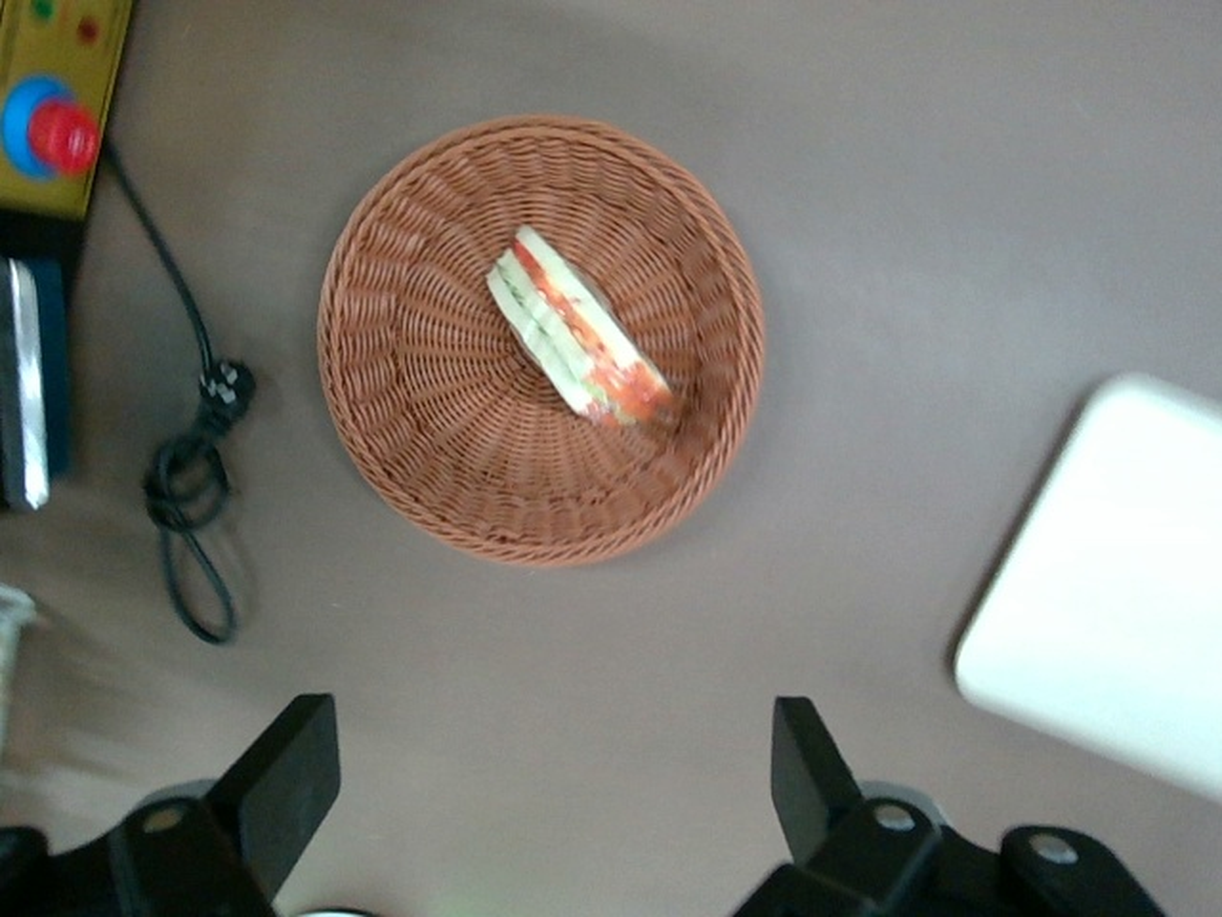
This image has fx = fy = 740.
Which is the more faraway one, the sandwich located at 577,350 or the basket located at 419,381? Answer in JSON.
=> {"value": "basket"}
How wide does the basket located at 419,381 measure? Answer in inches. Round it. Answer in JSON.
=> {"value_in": 12}
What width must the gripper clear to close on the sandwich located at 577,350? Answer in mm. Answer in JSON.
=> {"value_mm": 51}
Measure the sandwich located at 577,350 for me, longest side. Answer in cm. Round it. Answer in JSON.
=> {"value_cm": 14}
